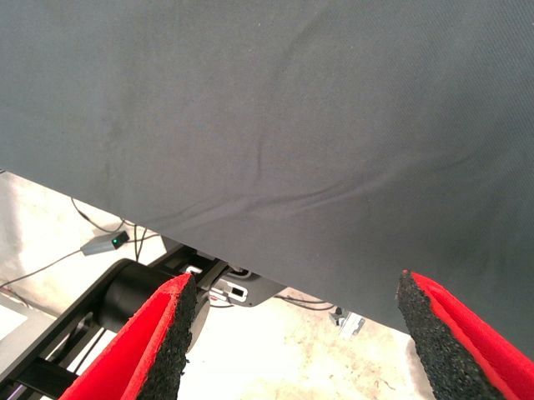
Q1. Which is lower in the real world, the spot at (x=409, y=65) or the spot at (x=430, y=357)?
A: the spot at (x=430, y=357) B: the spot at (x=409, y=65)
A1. B

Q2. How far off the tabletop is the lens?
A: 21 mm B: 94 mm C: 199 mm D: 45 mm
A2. C

